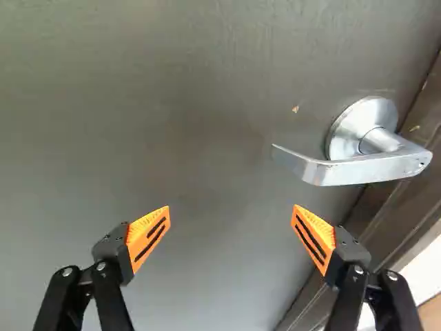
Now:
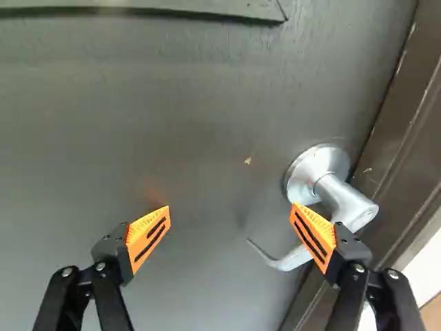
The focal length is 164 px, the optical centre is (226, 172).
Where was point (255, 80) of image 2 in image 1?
[313, 17]
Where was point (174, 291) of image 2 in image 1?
[208, 247]
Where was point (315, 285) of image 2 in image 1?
hidden
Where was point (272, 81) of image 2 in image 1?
[330, 20]
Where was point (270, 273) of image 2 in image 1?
[297, 239]
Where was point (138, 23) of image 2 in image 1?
out of view
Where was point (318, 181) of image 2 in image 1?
[364, 136]
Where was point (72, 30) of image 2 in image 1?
out of view
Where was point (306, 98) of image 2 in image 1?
[362, 42]
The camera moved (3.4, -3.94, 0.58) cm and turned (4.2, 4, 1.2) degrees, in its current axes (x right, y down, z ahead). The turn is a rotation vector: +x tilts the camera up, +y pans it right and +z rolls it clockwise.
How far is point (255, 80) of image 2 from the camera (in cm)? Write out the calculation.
Same point in image 1: (313, 17)
Lens distortion: small
With the camera's turn undone = (313, 17) rotated by (-4.2, -4, -1.2) degrees = (291, 41)
Disparity in y = 41 - 80 = -39 px
Pixels from centre = 41 - 172 = -131 px
Depth = (focal length * move down - pixels from centre * move ahead) / disparity = (164 * (-3.94) - (-131) * 0.58) / (-39) = (-646.16 - (-75.98)) / (-39) = -570.18 / (-39) = 14.6 cm
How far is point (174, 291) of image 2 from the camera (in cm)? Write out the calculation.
Same point in image 1: (208, 247)
Lens distortion: small
With the camera's turn undone = (208, 247) rotated by (-4.2, -4, -1.2) degrees = (197, 263)
Disparity in y = 263 - 291 = -28 px
Pixels from centre = 263 - 172 = 91 px
Depth = (focal length * move down - pixels from centre * move ahead) / disparity = (164 * (-3.94) - 91 * 0.58) / (-28) = (-646.16 - 52.78) / (-28) = -698.94 / (-28) = 25.0 cm
